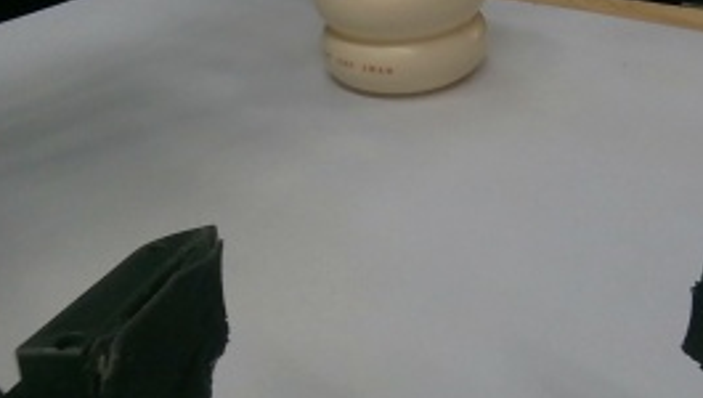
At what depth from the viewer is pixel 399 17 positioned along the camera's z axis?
1.000ft

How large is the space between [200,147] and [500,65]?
18.7 centimetres

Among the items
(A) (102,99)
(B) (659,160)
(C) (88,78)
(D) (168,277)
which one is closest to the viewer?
(D) (168,277)

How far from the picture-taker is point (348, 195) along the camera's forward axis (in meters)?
0.27

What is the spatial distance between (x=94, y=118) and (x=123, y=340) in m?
0.33

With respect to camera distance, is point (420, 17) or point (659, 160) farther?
point (420, 17)

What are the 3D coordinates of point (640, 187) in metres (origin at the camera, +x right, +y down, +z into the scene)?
(0.127, -0.005, 0.243)

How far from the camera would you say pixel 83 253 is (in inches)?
10.16

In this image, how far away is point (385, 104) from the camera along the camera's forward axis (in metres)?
0.33

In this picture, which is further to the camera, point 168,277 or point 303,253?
point 303,253

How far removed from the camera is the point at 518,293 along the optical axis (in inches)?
8.06

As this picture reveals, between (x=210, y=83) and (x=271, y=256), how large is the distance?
0.608 ft

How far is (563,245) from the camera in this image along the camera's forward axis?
22.1cm

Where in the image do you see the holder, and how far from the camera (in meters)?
(404, 1), 0.301 meters

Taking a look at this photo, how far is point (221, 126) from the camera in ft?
1.11

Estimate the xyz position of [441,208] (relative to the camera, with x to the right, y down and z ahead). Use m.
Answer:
(0.040, 0.004, 0.251)

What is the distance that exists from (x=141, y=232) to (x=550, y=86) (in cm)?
23.1

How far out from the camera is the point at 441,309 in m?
0.20
